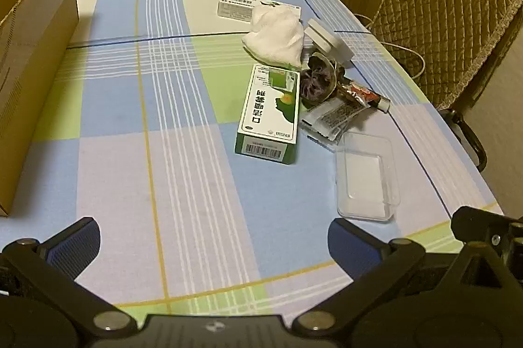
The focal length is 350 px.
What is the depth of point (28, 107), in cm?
32.6
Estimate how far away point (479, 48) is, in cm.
66.0
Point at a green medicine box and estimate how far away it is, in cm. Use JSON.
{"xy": [268, 112], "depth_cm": 34.9}
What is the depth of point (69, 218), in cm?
28.5
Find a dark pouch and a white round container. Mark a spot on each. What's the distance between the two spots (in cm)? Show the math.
Dark pouch: at (317, 80), depth: about 37.5 cm
White round container: at (326, 38), depth: about 43.1 cm
Offset across the image: about 7.4 cm
Depth offset = 43.1 - 37.5 = 5.6 cm
Distance = sqrt(offset across the image^2 + depth offset^2) = sqrt(7.4^2 + 5.6^2) = 9.3 cm
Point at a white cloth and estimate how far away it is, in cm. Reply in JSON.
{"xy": [275, 33], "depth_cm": 44.7}
